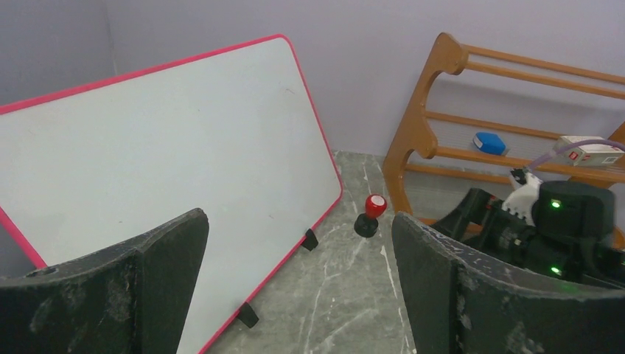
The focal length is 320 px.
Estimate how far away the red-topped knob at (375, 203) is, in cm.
55.7
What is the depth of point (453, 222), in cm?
48.8
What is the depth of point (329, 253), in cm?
52.8
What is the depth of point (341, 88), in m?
0.662
